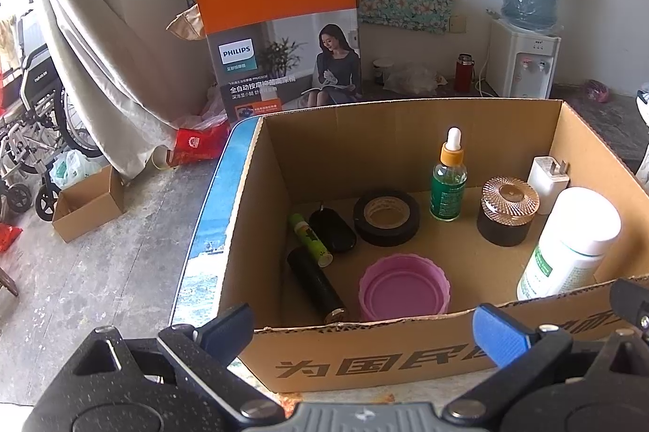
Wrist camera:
Out of the white charger and the white-capped bottle at column 569, row 242, closest to the camera is the white-capped bottle.
Out of the open cardboard box and the yellow-green stick, closest to the camera is the open cardboard box.
Out of the pink lid at column 403, row 291 and the black tape roll, closest to the camera is the pink lid.
From the pink lid at column 403, row 291 to the open cardboard box at column 408, row 362 it is 9.9 cm.
A grasp on the green dropper bottle at column 450, row 181 requires a jaw opening of about 3.4 cm.
